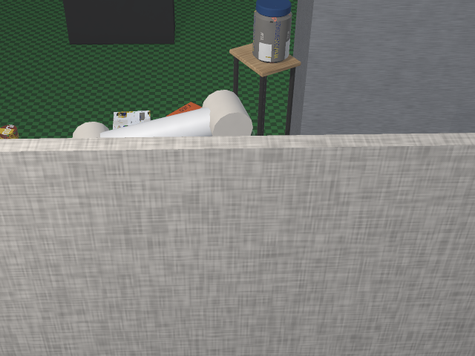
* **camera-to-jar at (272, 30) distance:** 105.8 cm
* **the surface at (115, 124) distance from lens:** 114.1 cm
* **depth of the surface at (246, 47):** 114.6 cm
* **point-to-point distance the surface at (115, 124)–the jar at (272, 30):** 32.8 cm
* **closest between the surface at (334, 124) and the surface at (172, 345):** the surface at (172, 345)
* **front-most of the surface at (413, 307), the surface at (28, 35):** the surface at (413, 307)
